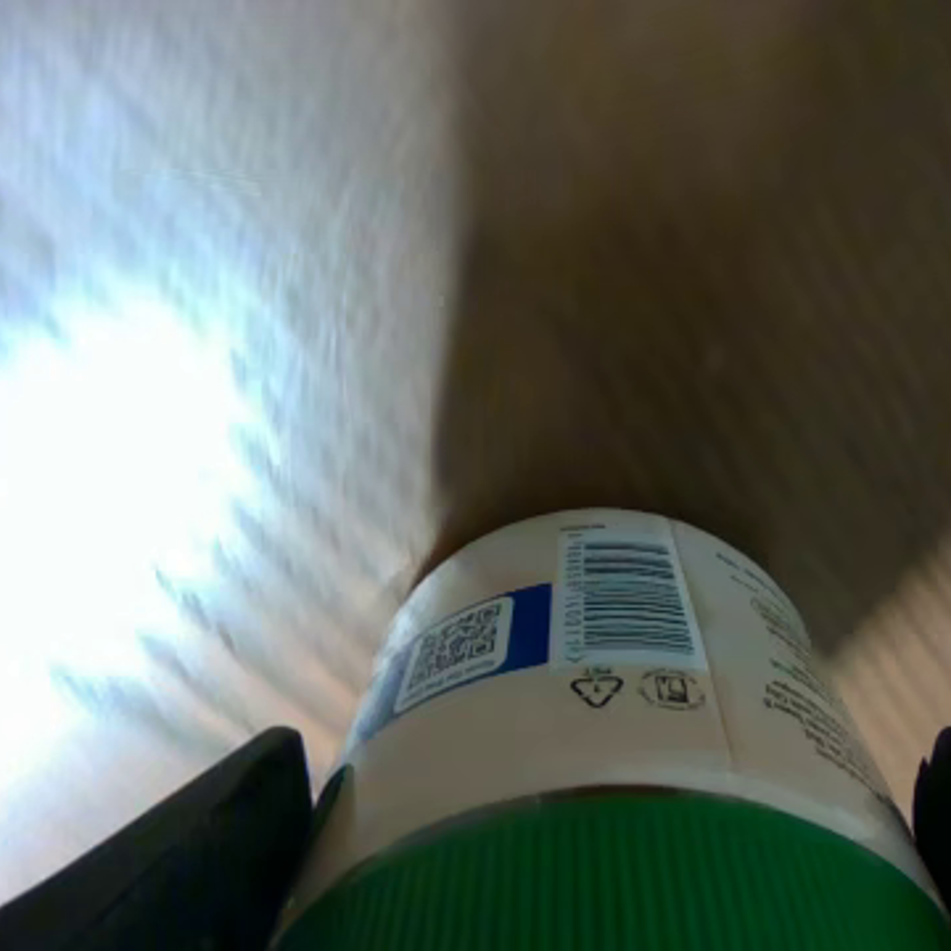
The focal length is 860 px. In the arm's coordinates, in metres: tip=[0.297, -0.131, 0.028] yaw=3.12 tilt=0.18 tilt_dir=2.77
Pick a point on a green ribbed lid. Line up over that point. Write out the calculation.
Green ribbed lid: at (648, 873)
Where the gripper would land: (554, 572)
Gap right in the image ≈ -0.002 m
Gap up in the image ≈ 0.024 m (measured in the arm's xy plane; from this camera angle, the point appears below the landing spot)
Image right, in the arm's axes = (cos(yaw), sin(yaw)) = (cos(3.12), sin(3.12)) = (-1.000, 0.022)
Image up, in the arm's axes = (-sin(yaw), cos(yaw)) = (-0.022, -1.000)
Move = gap right * image right + gap up * image up = -0.002 * (-1.000, 0.022) + 0.024 * (-0.022, -1.000) = (0.001, -0.024) m
Goal = tip + move = (0.297, -0.131) + (0.001, -0.024) = (0.298, -0.155) m
Distance to move = sqrt(0.001^2 + (-0.024)^2) = 0.024 m
Lined up to begin with (within 0.02 m)? 0.024 >= 0.02, so no
